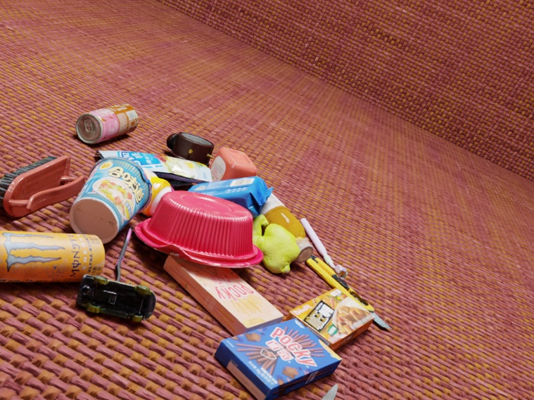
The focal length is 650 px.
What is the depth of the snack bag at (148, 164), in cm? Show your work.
Edges: (98, 151), (210, 173)
Real span ~ 19.9 cm
Apparent span = sqrt((210 - 98)**2 + (173 - 151)**2) = 114 px
Distance = focal length * real span / apparent span = 650 * 19.9 / 114 = 113.5 cm
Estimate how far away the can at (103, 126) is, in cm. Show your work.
Edges: (76, 133), (136, 113)
Real span ~ 12.0 cm
Apparent span = sqrt((136 - 76)**2 + (133 - 113)**2) = 63 px
Distance = focal length * real span / apparent span = 650 * 12.0 / 63 = 123.8 cm
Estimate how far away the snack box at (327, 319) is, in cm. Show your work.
Edges: (290, 311), (374, 316)
Real span ~ 12.0 cm
Apparent span = sqrt((374 - 290)**2 + (316 - 311)**2) = 84 px
Distance = focal length * real span / apparent span = 650 * 12.0 / 84 = 92.9 cm
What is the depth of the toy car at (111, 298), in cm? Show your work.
Edges: (78, 290), (154, 307)
Real span ~ 9.0 cm
Apparent span = sqrt((154 - 78)**2 + (307 - 290)**2) = 78 px
Distance = focal length * real span / apparent span = 650 * 9.0 / 78 = 75.0 cm
